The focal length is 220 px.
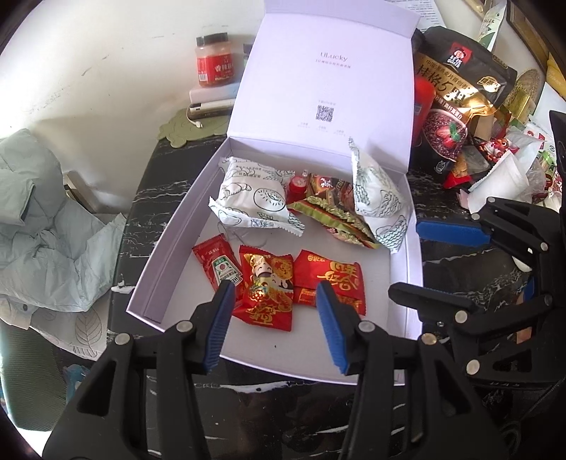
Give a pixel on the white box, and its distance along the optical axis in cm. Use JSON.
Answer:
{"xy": [166, 244], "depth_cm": 17.4}

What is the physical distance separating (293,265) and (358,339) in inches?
5.30

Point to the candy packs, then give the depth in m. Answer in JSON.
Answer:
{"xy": [269, 287], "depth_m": 0.172}

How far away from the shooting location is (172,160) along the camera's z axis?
1.024 feet

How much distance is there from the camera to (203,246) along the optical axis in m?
0.217

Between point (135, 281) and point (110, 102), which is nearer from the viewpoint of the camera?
point (135, 281)

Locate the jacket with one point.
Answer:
(39, 219)

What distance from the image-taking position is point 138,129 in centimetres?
42.7

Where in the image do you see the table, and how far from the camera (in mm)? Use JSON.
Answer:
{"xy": [142, 198], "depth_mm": 267}

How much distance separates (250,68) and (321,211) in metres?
0.210

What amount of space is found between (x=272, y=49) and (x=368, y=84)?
0.440 feet

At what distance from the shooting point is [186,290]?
0.640 ft

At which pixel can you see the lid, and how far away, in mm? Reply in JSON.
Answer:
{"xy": [329, 71], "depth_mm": 214}

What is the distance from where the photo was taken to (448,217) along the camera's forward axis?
0.859ft

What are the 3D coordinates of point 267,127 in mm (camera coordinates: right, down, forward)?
(-11, -116, 238)

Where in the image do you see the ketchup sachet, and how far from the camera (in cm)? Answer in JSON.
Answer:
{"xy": [218, 264], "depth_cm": 20.5}

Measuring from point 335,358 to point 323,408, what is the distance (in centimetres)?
12.8

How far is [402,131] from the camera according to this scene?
211 mm

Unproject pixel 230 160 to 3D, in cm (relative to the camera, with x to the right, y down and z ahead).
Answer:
(-4.6, -6.6, 20.8)

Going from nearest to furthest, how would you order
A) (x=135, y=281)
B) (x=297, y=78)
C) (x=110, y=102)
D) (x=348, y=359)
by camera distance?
(x=348, y=359) < (x=135, y=281) < (x=297, y=78) < (x=110, y=102)

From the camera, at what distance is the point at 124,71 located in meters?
0.296

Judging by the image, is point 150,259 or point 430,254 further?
point 430,254

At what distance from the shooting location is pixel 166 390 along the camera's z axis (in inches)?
1.74
